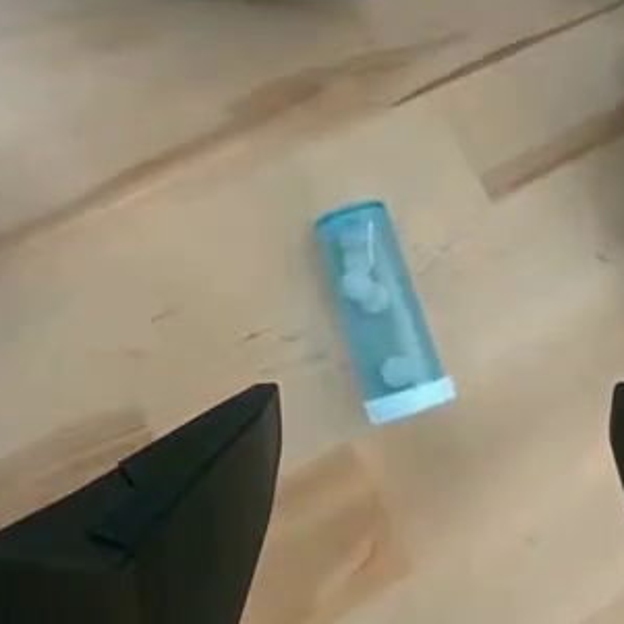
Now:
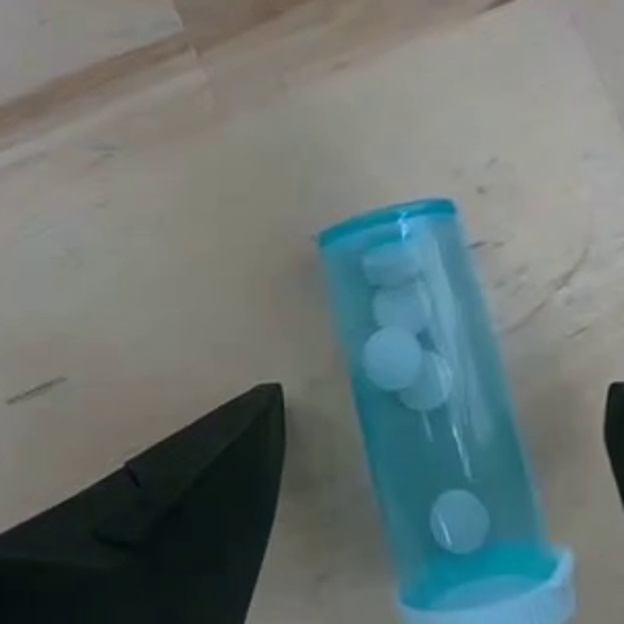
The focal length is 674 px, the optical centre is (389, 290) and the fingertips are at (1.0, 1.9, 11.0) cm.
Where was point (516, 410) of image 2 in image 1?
[424, 312]
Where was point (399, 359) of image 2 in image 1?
[359, 286]
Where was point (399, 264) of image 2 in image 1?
[357, 236]
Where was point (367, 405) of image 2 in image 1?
[344, 314]
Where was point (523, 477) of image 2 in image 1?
[430, 345]
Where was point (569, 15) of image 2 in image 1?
[440, 106]
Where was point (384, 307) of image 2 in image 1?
[350, 259]
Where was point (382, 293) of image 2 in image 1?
[348, 252]
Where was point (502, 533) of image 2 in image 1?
[418, 374]
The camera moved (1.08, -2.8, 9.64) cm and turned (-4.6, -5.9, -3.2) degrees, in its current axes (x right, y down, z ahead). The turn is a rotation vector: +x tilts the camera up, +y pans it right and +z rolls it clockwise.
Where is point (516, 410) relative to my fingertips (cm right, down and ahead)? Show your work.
In image 1: (424, 312)
Lens distortion: small
Without the rotation = (424, 312) rotated by (4.6, 5.9, 3.2) degrees = (494, 262)
Parallax in y = 262 - 410 = -148 px
Pixels from centre = 262 - 290 = -28 px
Depth = (focal length * move down - pixels from centre * move ahead) / parallax = (674 * (-2.8) - (-28) * 9.64) / (-148) = (-1887.2 - (-269.92)) / (-148) = -1617.28 / (-148) = 10.9 cm
Right of the camera = (x - centre x) * depth / focal length = (516 - 389) * 10.9 / 674 = 2.1 cm
Down from the camera = (y - centre y) * depth / focal length = (410 - 290) * 10.9 / 674 = 1.9 cm
Offset = (right, down, depth) - fingertips = (2.1, 1.9, 10.9) - (1.0, 1.9, 11.0) = (1.1, 0.0, -0.1) cm
Between the fingers? yes
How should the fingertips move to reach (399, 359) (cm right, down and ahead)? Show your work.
In image 1: (359, 286)
Lens distortion: small
Without the rotation = (359, 286) rotated by (4.6, 5.9, 3.2) degrees = (430, 232)
Parallax in y = 232 - 359 = -127 px
Pixels from centre = 232 - 290 = -58 px
Depth = (focal length * move down - pixels from centre * move ahead) / parallax = (674 * (-2.8) - (-58) * 9.64) / (-127) = (-1887.2 - (-559.12)) / (-127) = -1328.08 / (-127) = 10.5 cm
Right of the camera = (x - centre x) * depth / focal length = (399 - 389) * 10.5 / 674 = 0.2 cm
Down from the camera = (y - centre y) * depth / focal length = (359 - 290) * 10.5 / 674 = 1.1 cm
Offset = (right, down, depth) - fingertips = (0.2, 1.1, 10.5) - (1.0, 1.9, 11.0) = (-0.8, -0.8, -0.5) cm
Between the fingers? yes
